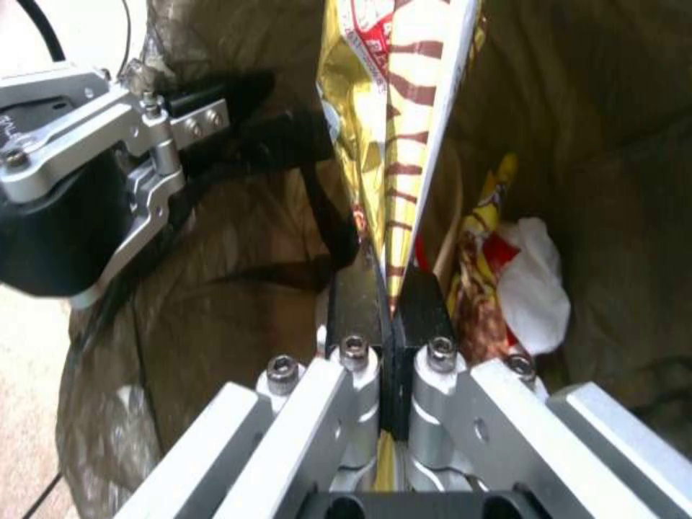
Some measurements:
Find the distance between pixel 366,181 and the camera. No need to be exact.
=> 12 cm.
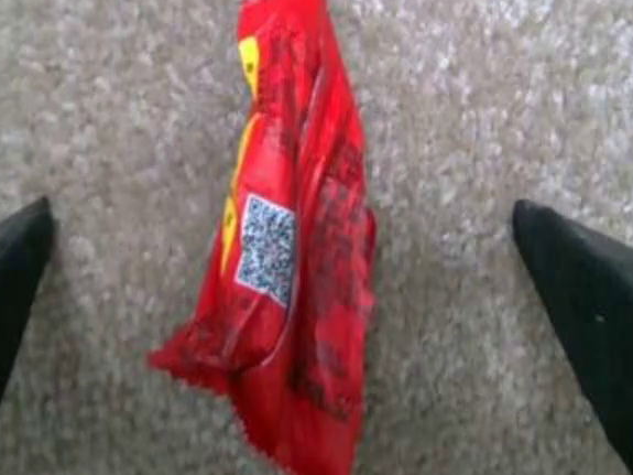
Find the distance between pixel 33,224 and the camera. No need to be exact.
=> 10 cm.
